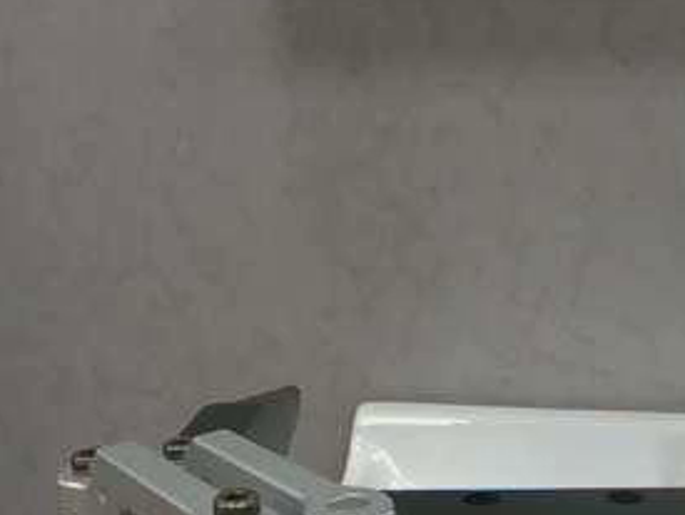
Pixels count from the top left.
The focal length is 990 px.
Operator: The spot at pixel (653, 165) is how far from the camera?
A. 24.4 in
B. 34.7 in
Robot: A.
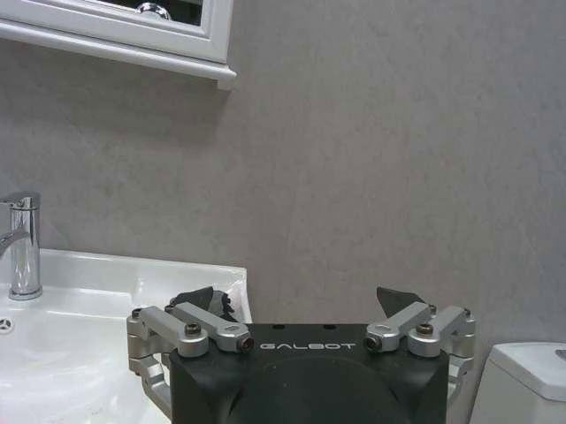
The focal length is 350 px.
Operator: The spot at pixel (357, 71) is how far from the camera?
A. 15.9 in
B. 50.4 in
C. 89.8 in
D. 28.3 in
Robot: D.
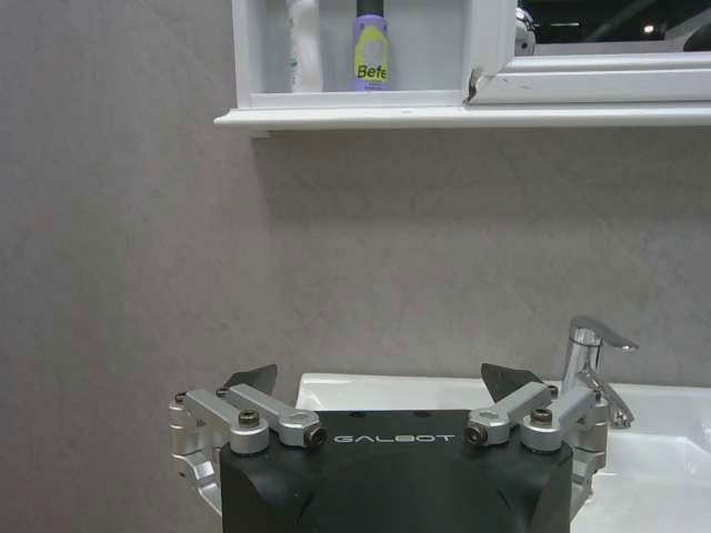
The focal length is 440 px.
Operator: The spot at pixel (228, 207) is how far from the camera?
A. 49.4 in
B. 26.0 in
Robot: B.
